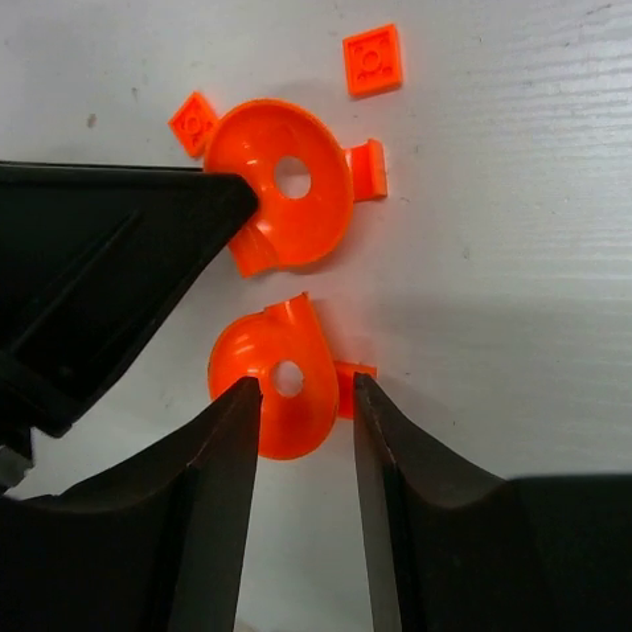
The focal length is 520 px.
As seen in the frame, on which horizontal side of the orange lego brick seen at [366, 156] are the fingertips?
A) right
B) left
B

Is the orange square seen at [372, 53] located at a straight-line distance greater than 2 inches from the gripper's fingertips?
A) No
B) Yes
B

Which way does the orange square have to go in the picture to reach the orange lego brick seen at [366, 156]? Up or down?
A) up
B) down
B

